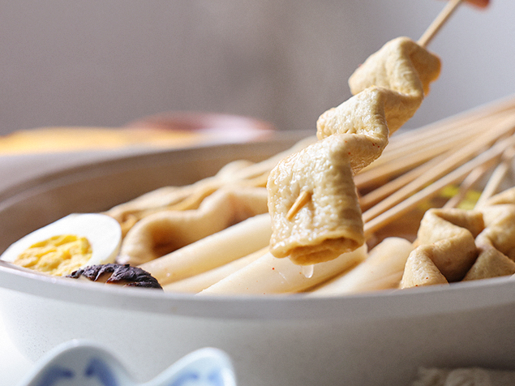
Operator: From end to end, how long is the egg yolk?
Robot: 1.5 inches
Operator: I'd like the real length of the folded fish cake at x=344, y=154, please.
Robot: 3.7 inches
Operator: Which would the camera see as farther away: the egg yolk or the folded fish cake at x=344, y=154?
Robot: The egg yolk
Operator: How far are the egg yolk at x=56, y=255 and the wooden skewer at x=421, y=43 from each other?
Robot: 8.2 inches
